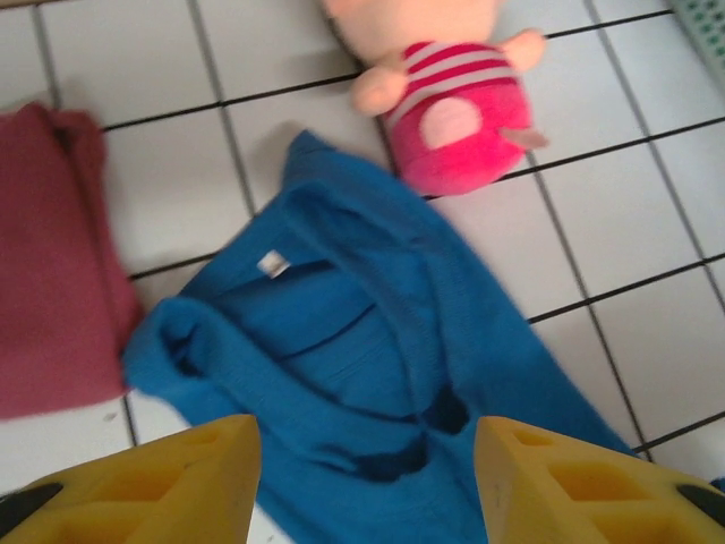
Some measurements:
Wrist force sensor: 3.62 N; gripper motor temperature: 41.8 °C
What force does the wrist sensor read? The wrist force sensor reads 3.62 N.
does the gripper's pointing line pass within 2in of the plush doll at (453, 102) Nope.
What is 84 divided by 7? It is 12
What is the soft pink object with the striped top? It is a plush toy.
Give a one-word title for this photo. Laundry
Would the hand remain short of the plush doll at (453, 102) following a 4in forward move along its axis? Yep.
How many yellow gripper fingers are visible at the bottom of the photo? Two fingers
